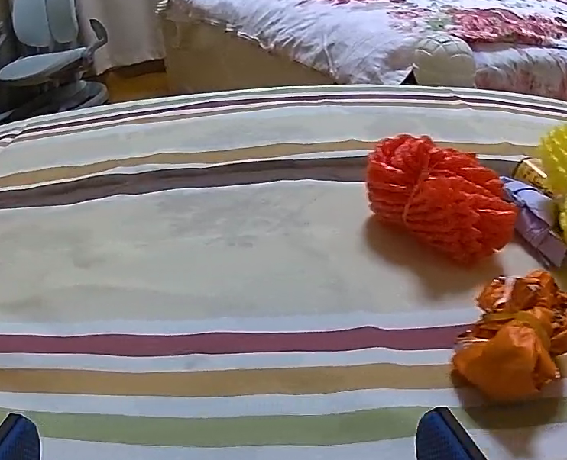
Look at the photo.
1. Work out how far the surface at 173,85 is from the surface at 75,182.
206.5 centimetres
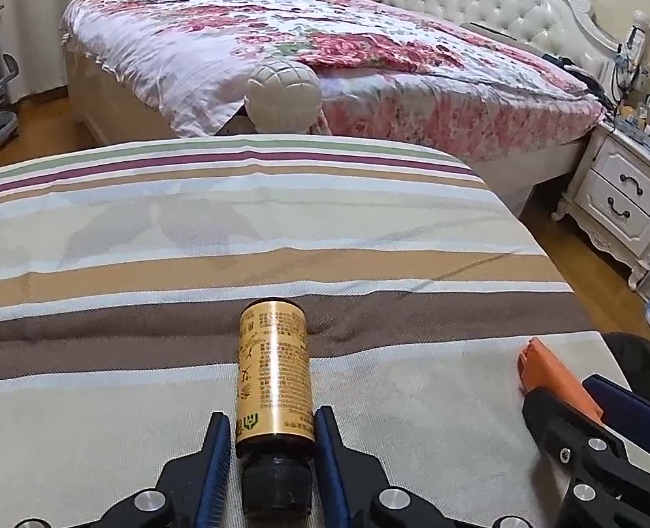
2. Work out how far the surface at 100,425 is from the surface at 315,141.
24.3 centimetres
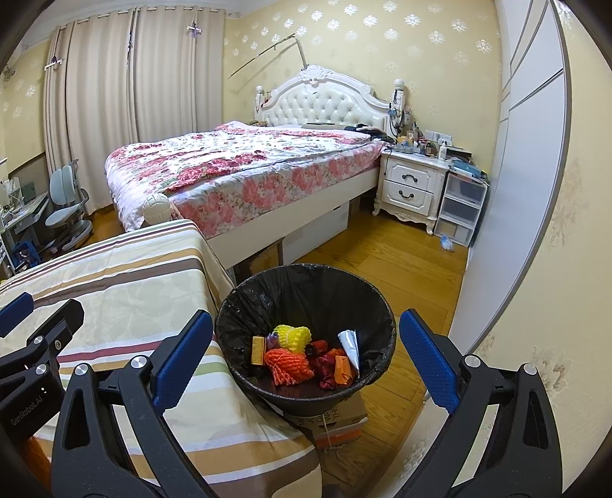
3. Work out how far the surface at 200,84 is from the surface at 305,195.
267.2 centimetres
